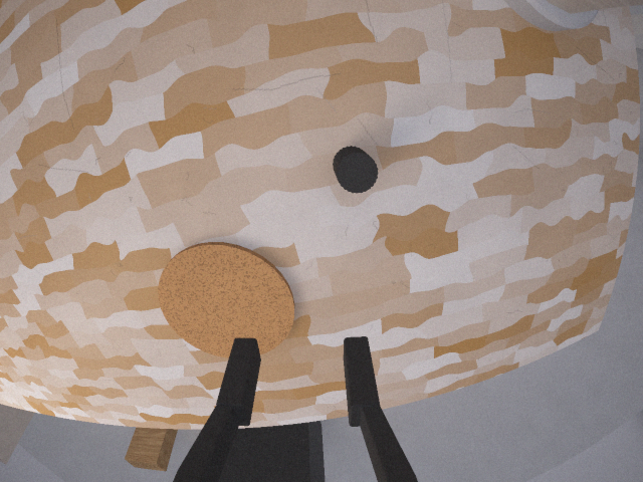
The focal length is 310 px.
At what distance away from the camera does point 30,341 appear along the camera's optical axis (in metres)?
0.21

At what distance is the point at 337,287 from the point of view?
192 millimetres

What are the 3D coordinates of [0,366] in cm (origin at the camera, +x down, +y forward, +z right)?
(16.6, 23.4, -42.7)

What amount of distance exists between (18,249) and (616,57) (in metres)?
0.48

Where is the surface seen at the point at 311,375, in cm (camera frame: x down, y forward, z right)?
(10.3, 22.6, -0.7)

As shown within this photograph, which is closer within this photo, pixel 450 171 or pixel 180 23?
pixel 180 23

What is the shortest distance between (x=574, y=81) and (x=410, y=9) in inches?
4.77

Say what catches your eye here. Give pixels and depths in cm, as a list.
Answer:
- cap (355, 170): 13.9 cm
- coaster (225, 298): 18.8 cm

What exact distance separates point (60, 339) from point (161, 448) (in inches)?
57.57

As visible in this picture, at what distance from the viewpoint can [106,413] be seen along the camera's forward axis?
25.6 cm

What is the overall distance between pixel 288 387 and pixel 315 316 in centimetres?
7.7

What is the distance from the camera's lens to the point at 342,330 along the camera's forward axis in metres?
0.21

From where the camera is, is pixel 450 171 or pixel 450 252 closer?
pixel 450 171

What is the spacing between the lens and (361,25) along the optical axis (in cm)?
12.9

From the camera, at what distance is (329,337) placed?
210 mm

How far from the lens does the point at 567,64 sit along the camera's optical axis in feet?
0.44

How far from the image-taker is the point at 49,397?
0.25 m
